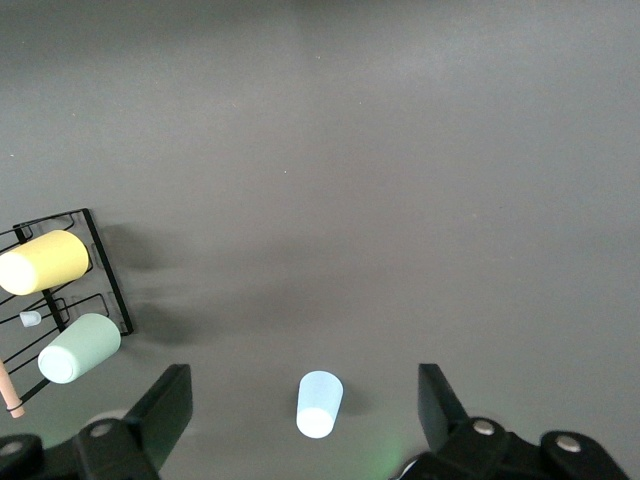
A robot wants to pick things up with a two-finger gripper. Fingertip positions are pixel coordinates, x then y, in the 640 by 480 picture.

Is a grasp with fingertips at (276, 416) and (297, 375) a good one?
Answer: No

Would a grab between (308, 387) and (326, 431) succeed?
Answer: Yes

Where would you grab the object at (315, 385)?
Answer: [[292, 404], [342, 413]]

